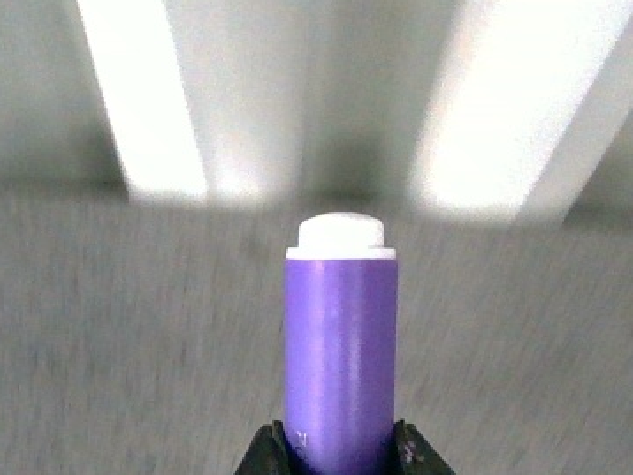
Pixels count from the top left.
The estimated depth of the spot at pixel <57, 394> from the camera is 26cm.
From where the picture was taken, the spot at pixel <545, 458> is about 26cm away.
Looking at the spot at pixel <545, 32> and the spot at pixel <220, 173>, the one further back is the spot at pixel <220, 173>.
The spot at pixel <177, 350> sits 27cm from the camera.
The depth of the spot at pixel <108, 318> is 28cm.
